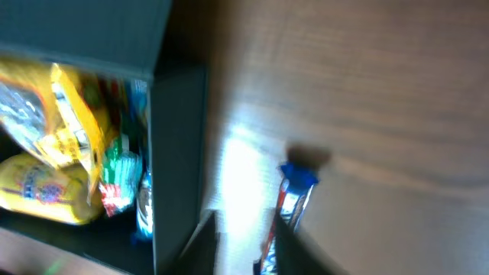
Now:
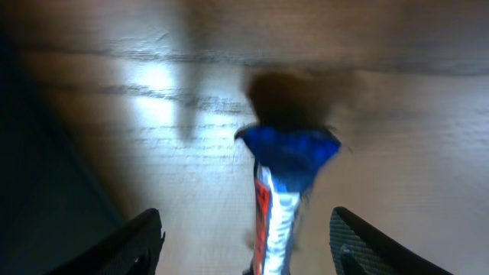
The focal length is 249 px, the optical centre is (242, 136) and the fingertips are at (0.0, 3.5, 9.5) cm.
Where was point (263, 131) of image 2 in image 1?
[288, 167]
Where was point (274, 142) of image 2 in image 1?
[292, 173]
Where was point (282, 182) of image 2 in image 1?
[292, 189]
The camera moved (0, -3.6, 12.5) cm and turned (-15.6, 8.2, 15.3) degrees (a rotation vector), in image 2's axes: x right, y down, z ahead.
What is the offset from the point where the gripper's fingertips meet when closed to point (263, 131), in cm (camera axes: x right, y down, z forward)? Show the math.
Same point in image 1: (288, 167)
Lens distortion: small
Without the rotation = (288, 167) rotated by (15.6, -8.2, -15.3) degrees = (250, 91)
Disparity in y = 91 − 131 = -40 px
Pixels from centre = 91 − 136 = -45 px
Depth = (focal length × move down − pixels from centre × move ahead) ÷ disparity = (249 × (-3.6) − (-45) × 12.5) ÷ (-40) = (-896.4 − (-562.5)) ÷ (-40) = -333.9 ÷ (-40) = 8.3 cm
Right of the camera = (x − centre x) × depth ÷ focal length = (263 − 242) × 8.3 ÷ 249 = 0.7 cm
Down from the camera = (y − centre y) × depth ÷ focal length = (131 − 136) × 8.3 ÷ 249 = -0.2 cm
From the fingertips = (right, down, depth) − fingertips = (0.7, -0.2, 8.3) − (0.0, 3.5, 9.5) = (0.7, -3.7, -1.2) cm
Is that point where the fingertips would close? no
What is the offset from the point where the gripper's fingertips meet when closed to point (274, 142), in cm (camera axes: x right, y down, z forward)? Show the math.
Same point in image 1: (292, 173)
Lens distortion: small
Without the rotation = (292, 173) rotated by (15.6, -8.2, -15.3) degrees = (255, 96)
Disparity in y = 96 − 142 = -46 px
Pixels from centre = 96 − 136 = -40 px
Depth = (focal length × move down − pixels from centre × move ahead) ÷ disparity = (249 × (-3.6) − (-40) × 12.5) ÷ (-46) = (-896.4 − (-500)) ÷ (-46) = -396.4 ÷ (-46) = 8.6 cm
Right of the camera = (x − centre x) × depth ÷ focal length = (274 − 242) × 8.6 ÷ 249 = 1.1 cm
Down from the camera = (y − centre y) × depth ÷ focal length = (142 − 136) × 8.6 ÷ 249 = 0.2 cm
From the fingertips = (right, down, depth) − fingertips = (1.1, 0.2, 8.6) − (0.0, 3.5, 9.5) = (1.1, -3.3, -0.9) cm
Is that point where the fingertips would close? no
